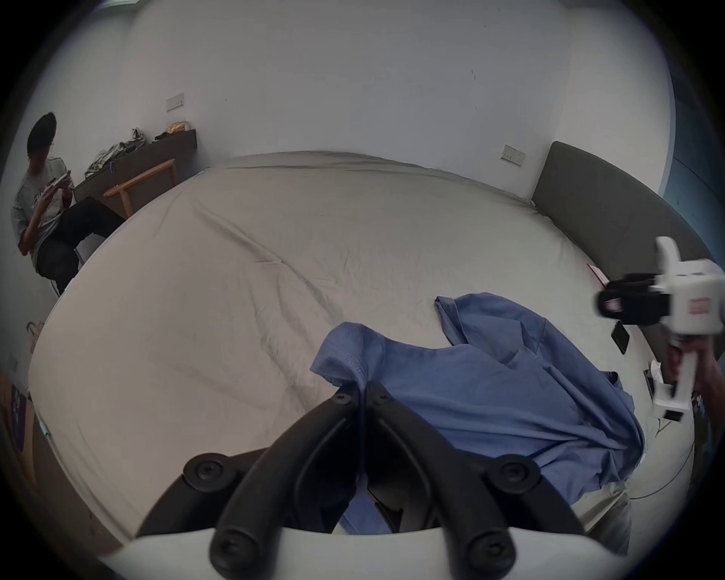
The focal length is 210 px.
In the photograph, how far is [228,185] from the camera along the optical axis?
0.607 meters

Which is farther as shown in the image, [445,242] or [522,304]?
[445,242]

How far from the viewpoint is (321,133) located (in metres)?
0.954

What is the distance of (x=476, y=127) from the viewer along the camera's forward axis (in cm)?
86.9

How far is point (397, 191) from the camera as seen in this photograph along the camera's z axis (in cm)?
65.8

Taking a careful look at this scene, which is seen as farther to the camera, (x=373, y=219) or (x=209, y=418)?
(x=373, y=219)

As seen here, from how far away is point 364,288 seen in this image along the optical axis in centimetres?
31.9

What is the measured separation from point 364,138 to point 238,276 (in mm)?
1069

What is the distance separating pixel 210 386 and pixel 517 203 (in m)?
1.419

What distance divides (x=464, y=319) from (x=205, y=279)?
0.411 m

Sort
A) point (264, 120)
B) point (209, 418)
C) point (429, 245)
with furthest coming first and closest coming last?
1. point (264, 120)
2. point (429, 245)
3. point (209, 418)

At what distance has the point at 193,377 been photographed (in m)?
0.184

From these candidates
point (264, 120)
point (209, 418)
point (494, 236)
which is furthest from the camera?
point (264, 120)

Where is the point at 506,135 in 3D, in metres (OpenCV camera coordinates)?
(0.849, -0.923, 0.860)

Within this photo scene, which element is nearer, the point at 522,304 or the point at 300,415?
the point at 300,415

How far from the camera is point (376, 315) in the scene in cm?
28.6

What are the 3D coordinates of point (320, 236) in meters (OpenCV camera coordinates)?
(-0.084, -0.108, 0.409)

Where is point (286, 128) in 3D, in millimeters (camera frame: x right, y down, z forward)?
(-421, -901, 920)

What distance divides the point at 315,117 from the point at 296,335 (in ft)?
3.892

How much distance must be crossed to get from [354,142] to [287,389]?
3.978 feet

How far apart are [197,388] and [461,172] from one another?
4.726ft

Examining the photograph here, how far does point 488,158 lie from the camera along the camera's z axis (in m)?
0.986

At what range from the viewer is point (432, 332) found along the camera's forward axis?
10.84 inches
